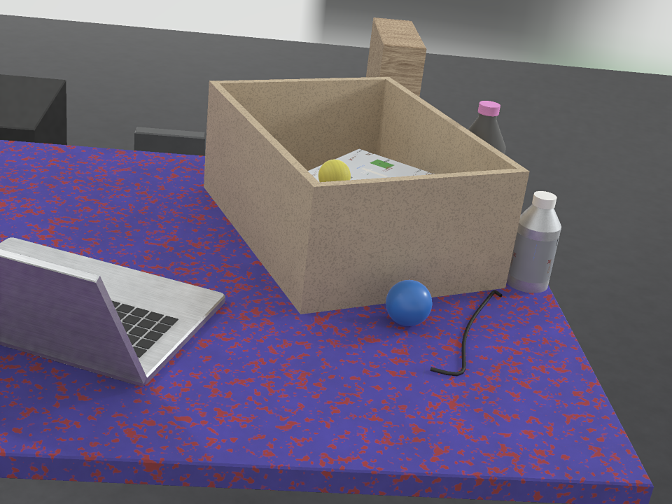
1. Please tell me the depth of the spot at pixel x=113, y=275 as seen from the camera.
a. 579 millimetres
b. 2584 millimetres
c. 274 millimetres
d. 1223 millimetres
d.
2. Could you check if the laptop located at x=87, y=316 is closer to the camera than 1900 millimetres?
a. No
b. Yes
b.
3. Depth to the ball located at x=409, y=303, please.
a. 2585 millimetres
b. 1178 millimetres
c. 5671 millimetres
b.
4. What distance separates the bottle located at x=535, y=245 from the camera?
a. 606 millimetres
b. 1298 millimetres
b.
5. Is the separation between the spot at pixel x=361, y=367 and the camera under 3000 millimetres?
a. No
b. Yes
b.
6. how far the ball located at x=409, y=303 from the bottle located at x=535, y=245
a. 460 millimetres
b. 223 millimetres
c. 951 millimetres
b.
